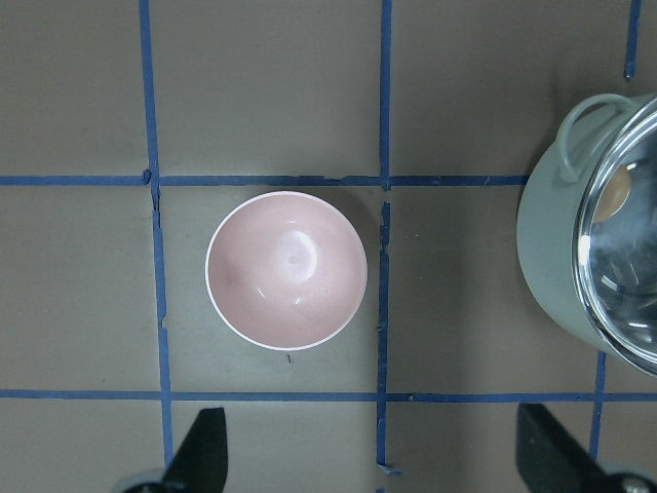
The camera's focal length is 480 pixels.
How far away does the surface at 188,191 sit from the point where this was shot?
Approximately 0.496 metres.

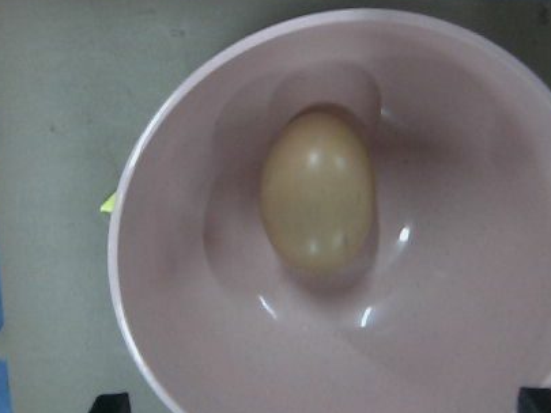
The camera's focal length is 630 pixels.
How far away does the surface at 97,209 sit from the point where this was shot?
Approximately 0.258 metres.

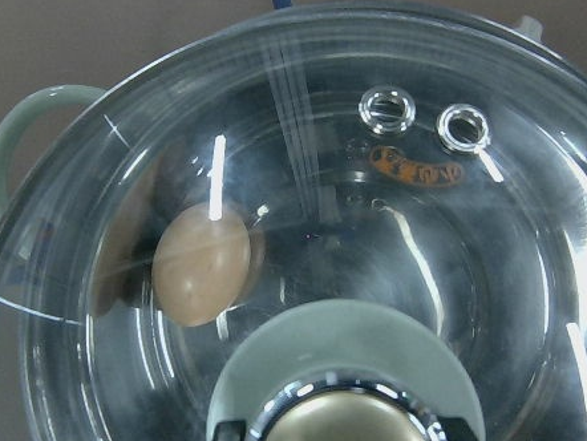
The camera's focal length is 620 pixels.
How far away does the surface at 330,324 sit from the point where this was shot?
Approximately 0.172 metres.

